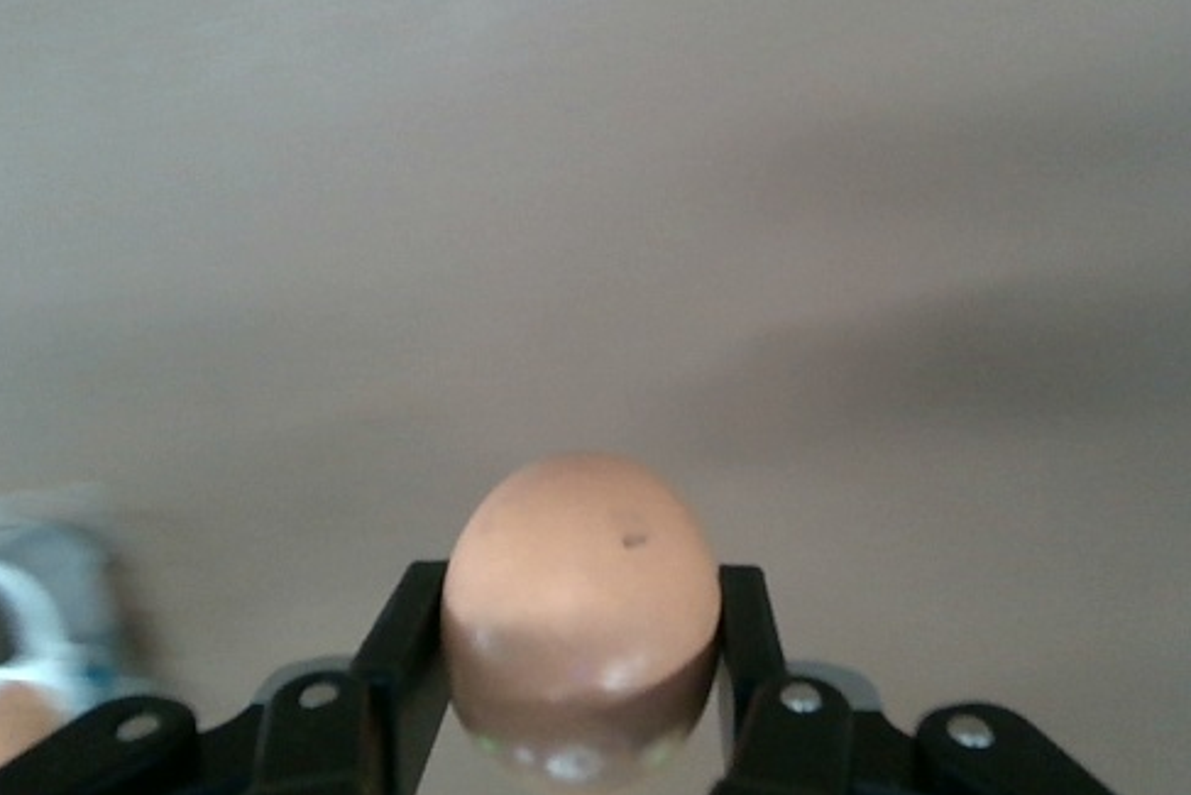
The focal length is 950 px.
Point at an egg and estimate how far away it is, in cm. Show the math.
Location: (583, 593)
Edge pixels: (579, 456), (579, 791)
Apparent size = 791 − 456 = 335 px
True size ≈ 4.9 cm
Distance = focal length × true size ÷ apparent size = 950 × 4.9 ÷ 335 = 13.9 cm
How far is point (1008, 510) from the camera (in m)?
0.307
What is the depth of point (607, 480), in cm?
15.4
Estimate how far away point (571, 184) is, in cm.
29.8
